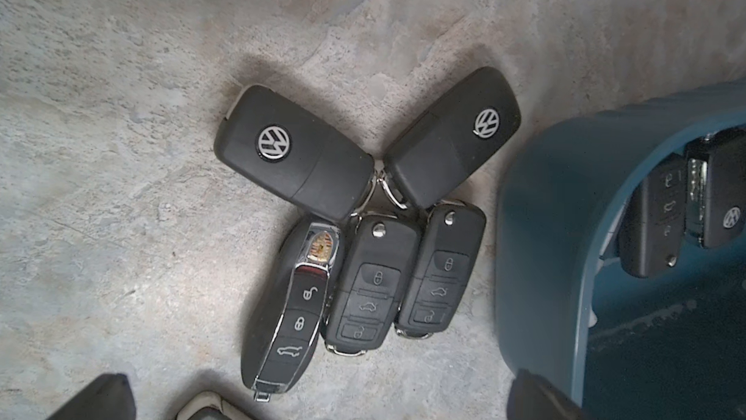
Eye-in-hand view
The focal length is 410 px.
To grab the black car key at (279, 145), do I steer left or right?
left

Please report the up or down distance, in the wrist camera image, between the gripper's pointing line and the black car key at (279, 145).
up 22 millimeters

At what distance from the camera does the black car key at (279, 145) appear?
roughly 153 millimeters

